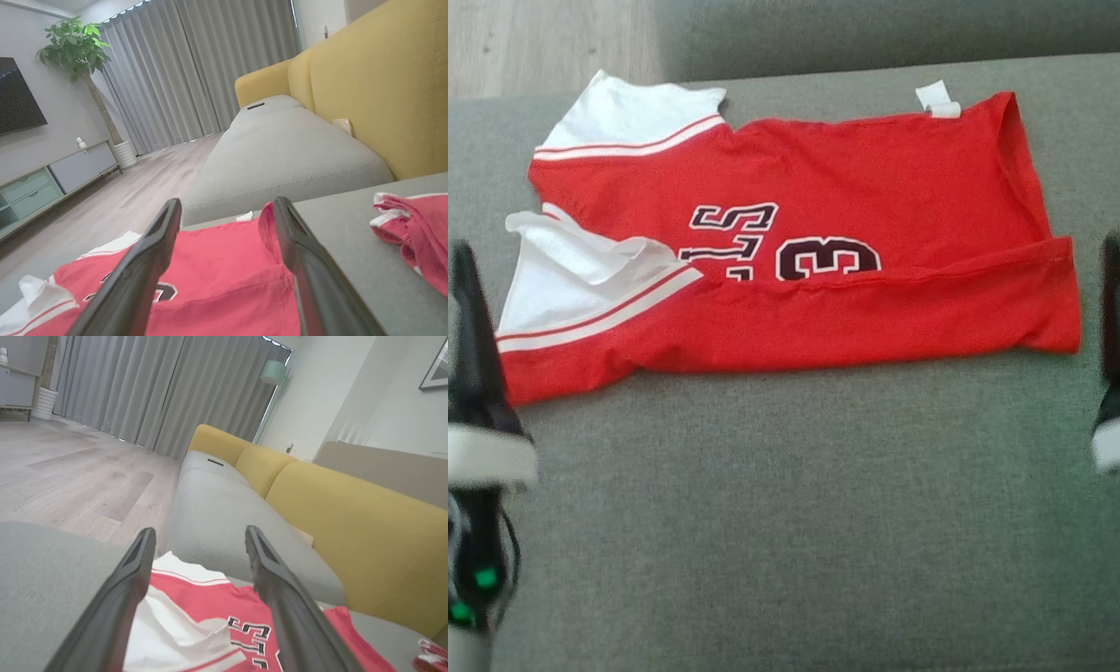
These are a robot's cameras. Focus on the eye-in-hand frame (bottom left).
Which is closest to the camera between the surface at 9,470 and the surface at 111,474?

surface at 9,470

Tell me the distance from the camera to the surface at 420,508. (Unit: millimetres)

763

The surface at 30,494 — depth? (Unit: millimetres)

1055

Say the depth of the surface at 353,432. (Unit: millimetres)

1865

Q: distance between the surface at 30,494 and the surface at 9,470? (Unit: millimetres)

319

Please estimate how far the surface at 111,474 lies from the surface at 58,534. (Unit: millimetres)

1627

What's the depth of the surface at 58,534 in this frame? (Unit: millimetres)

368

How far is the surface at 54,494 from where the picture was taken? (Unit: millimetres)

1156

